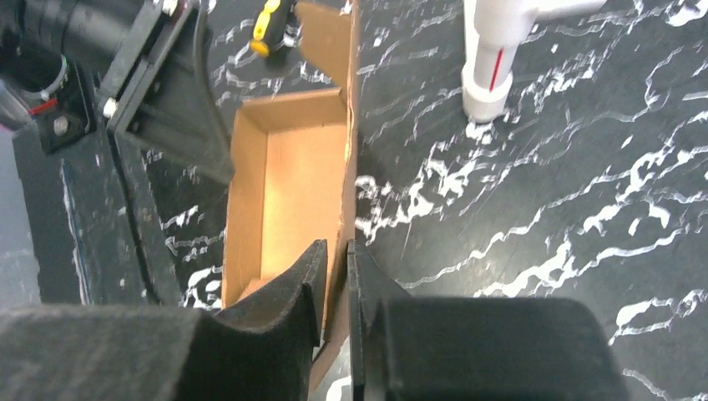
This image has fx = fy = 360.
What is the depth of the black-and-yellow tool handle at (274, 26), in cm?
34.8
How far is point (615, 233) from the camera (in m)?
0.276
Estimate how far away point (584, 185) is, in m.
0.289
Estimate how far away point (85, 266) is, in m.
0.382
